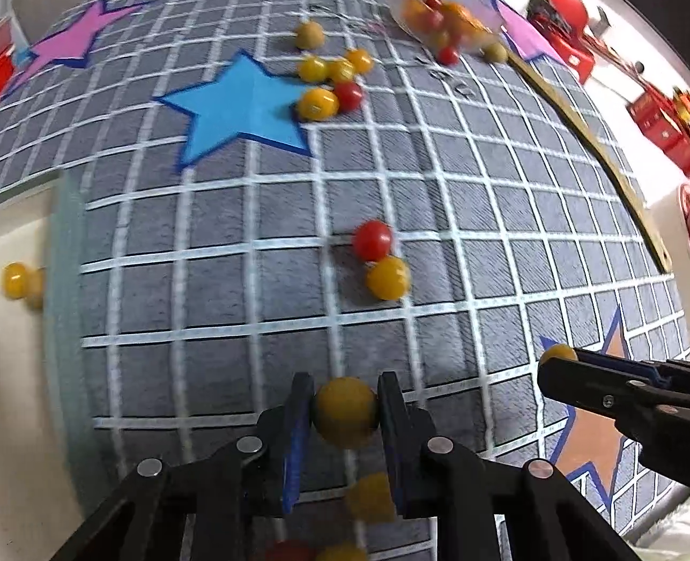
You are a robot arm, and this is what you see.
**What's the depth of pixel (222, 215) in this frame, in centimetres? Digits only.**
17.3

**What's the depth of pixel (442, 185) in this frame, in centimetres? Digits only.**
20.0

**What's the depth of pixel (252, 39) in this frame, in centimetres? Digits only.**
23.0

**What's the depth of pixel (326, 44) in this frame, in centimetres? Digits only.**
23.8

